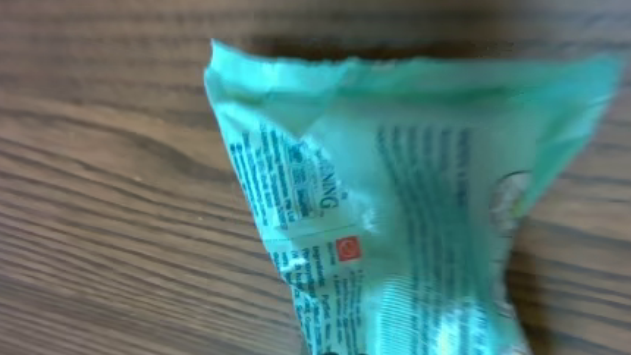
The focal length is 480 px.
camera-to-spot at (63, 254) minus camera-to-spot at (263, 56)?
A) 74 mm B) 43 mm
B)

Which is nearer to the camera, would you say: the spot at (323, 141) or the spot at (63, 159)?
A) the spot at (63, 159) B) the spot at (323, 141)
B)

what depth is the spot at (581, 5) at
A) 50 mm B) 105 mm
B)

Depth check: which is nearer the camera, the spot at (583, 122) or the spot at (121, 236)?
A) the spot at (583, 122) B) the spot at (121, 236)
A)

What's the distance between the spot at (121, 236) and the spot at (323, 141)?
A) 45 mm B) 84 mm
B)

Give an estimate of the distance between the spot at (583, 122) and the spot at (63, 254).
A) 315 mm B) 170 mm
B)

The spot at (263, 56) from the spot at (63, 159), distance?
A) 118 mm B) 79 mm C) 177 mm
B)

